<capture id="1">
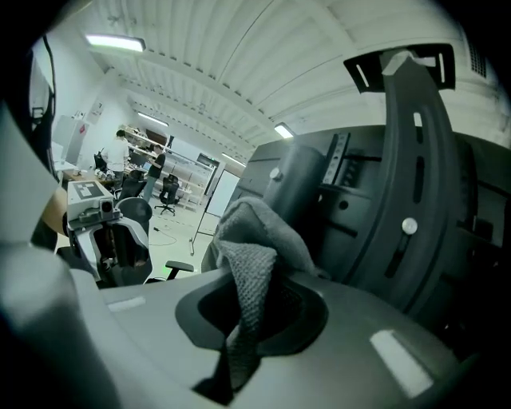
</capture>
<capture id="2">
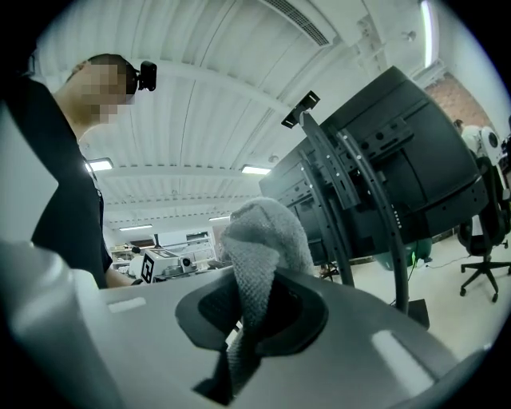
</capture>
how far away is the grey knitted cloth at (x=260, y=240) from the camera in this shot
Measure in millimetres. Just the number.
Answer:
92
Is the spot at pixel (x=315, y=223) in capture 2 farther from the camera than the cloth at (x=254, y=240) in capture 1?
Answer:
Yes
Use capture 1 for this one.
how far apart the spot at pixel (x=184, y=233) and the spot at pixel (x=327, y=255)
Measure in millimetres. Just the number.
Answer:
3200
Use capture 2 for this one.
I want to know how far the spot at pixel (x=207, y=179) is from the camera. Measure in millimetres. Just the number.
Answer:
2854
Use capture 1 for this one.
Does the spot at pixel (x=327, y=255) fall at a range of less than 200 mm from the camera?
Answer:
Yes
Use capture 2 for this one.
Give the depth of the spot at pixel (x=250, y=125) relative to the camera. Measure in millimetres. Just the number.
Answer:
1770
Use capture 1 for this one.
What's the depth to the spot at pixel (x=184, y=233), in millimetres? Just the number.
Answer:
2667
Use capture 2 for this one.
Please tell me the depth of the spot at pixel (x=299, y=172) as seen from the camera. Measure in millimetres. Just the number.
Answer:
688
